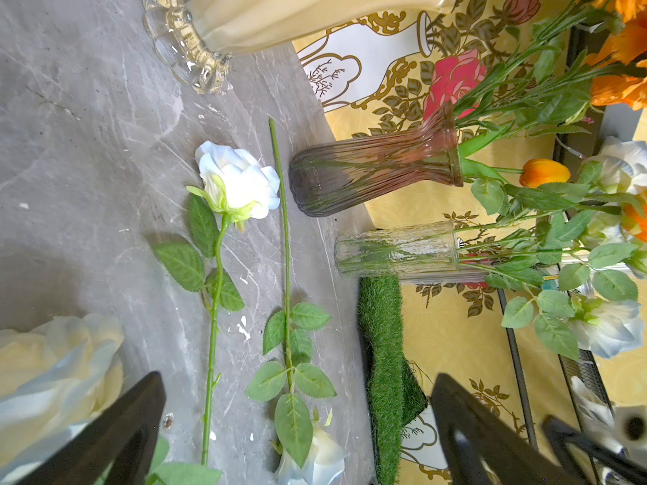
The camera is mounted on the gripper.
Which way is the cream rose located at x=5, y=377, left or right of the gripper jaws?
left
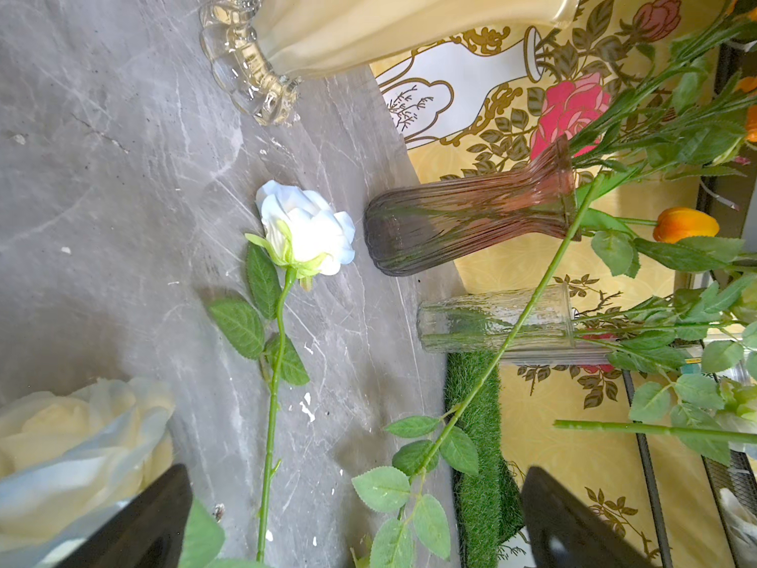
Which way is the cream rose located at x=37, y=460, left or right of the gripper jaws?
left
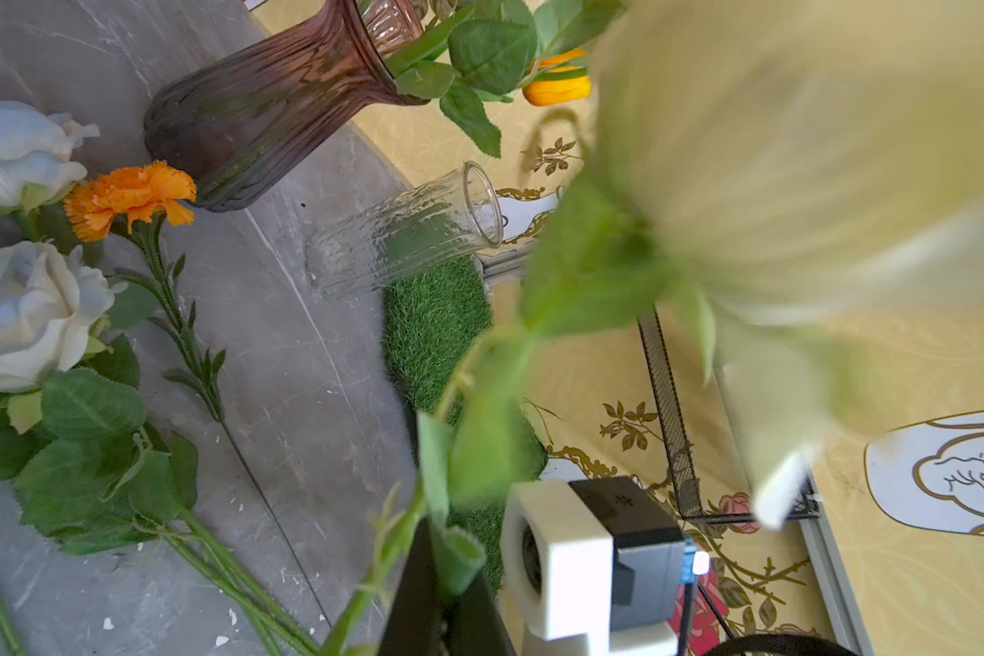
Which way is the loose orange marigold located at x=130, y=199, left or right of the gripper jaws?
left
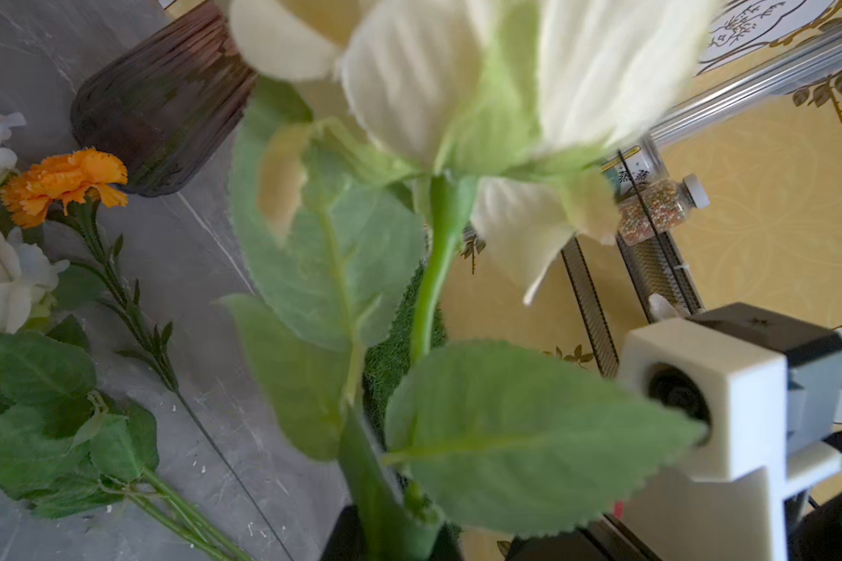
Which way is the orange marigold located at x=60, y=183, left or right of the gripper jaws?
left
